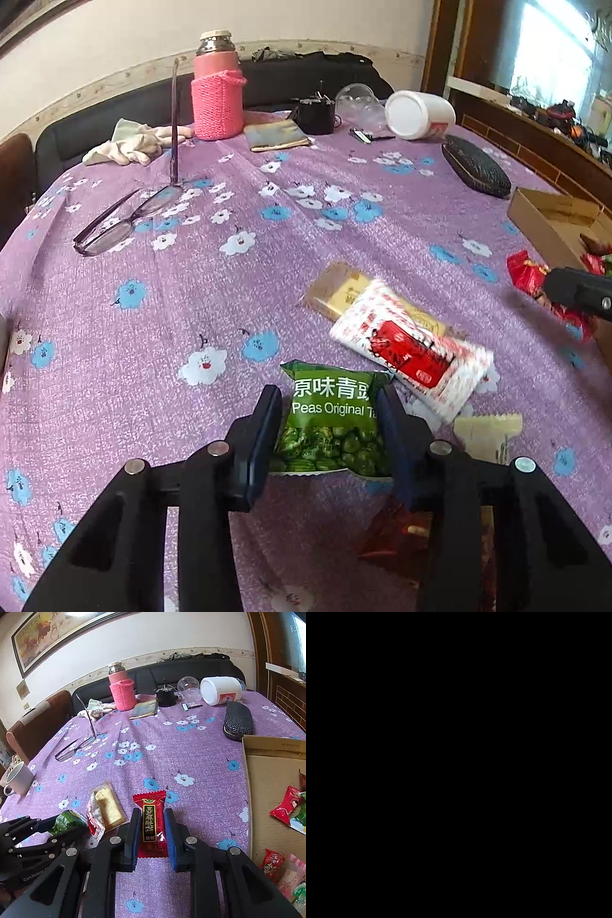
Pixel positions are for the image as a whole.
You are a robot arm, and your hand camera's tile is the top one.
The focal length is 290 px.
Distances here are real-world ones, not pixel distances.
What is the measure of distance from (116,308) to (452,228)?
271 mm

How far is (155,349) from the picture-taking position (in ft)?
0.486

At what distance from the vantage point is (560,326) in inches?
6.15

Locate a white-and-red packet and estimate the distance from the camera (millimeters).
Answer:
(411, 354), 124 millimeters

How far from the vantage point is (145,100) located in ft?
2.939

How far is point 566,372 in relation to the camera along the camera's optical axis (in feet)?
0.430

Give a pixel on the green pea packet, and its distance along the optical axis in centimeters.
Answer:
(331, 424), 9.6 centimeters

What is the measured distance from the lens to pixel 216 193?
25.7cm

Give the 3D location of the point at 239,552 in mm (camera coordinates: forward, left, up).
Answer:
(84, 30, -100)

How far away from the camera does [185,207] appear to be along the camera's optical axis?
0.242 metres

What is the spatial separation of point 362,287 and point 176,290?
4.61 inches

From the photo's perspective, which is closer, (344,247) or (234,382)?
(234,382)

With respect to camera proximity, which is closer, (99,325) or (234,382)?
(234,382)

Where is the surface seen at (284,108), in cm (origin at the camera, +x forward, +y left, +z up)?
(111.0, 11.7, 91.1)

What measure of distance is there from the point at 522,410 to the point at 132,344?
0.228 m

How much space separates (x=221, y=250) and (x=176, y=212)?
83mm

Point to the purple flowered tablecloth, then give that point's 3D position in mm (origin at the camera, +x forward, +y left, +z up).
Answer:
(237, 292), at (174, 42, 8)

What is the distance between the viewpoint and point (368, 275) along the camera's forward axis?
18.1cm

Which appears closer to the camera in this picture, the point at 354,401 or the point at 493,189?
the point at 354,401

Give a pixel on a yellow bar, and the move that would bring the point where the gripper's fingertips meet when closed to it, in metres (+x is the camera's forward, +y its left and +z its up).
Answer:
(345,292), offset (0.033, -0.012, 0.047)

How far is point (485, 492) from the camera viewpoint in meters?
0.056
